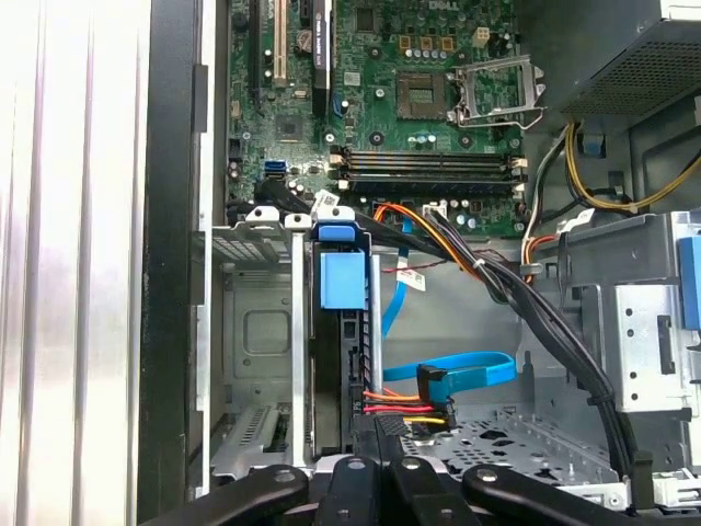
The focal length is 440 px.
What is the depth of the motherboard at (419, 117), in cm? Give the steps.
Real size ~ 24.4 cm
Edge pixels: (229, 115), (531, 119)
Size in the image = sqrt((531 - 229)**2 + (119 - 115)**2) = 302 px
Distance = focal length * real size / size in the image = 440 * 24.4 / 302 = 35.5 cm
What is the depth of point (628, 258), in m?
0.247
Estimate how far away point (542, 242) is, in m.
0.335
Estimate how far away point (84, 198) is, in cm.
34.8
